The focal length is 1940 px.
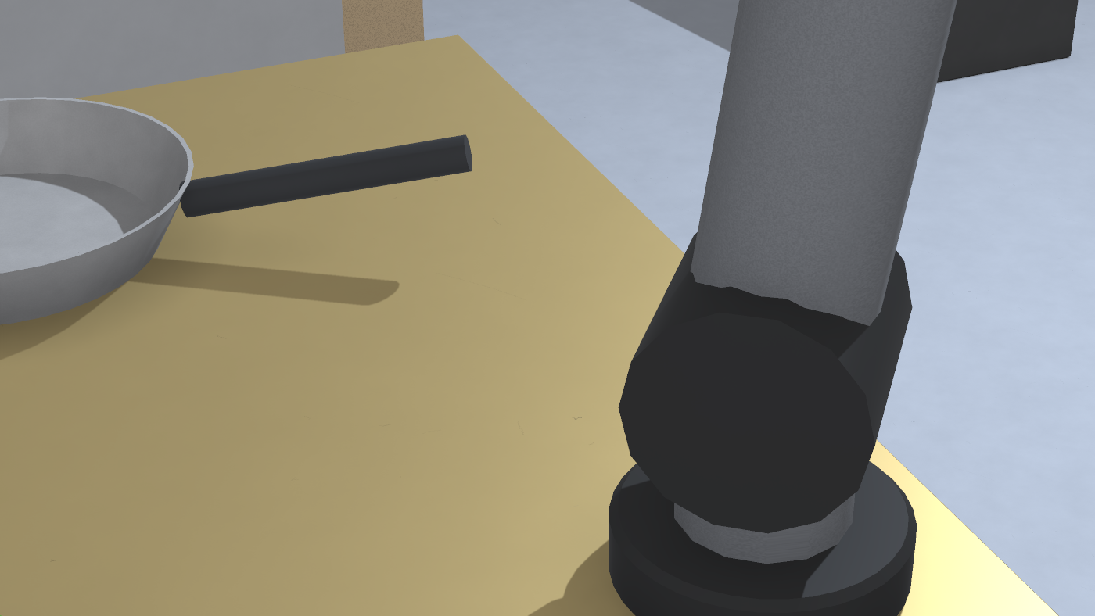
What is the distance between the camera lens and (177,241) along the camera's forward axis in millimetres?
1173

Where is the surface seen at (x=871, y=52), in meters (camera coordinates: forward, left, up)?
(0.713, -0.119, 0.094)

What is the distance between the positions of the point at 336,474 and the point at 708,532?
0.689ft

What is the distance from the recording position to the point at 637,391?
0.792 metres

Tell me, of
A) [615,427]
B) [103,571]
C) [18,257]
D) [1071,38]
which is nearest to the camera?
[103,571]

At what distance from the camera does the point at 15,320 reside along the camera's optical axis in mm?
1088

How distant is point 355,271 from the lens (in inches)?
44.82

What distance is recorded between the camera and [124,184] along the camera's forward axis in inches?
48.27

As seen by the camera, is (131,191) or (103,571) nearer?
(103,571)

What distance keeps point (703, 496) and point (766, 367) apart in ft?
0.233

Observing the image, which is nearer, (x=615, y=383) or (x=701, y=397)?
(x=701, y=397)

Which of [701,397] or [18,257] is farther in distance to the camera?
[18,257]

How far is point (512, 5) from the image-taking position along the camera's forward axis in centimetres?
343.0

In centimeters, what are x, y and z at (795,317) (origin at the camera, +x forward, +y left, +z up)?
(76.3, -9.8, -0.4)

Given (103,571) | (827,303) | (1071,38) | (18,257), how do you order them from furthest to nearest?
(1071,38)
(18,257)
(103,571)
(827,303)

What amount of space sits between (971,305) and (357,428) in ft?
5.387

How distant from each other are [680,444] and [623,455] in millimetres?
175

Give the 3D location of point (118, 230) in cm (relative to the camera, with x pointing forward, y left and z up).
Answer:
(117.7, 26.1, 4.7)

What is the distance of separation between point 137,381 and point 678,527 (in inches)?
13.10

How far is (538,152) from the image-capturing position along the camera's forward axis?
1.277 metres

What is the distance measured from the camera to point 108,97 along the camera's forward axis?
1.360 m

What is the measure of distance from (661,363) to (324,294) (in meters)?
0.378

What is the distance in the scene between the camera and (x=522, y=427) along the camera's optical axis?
0.994m
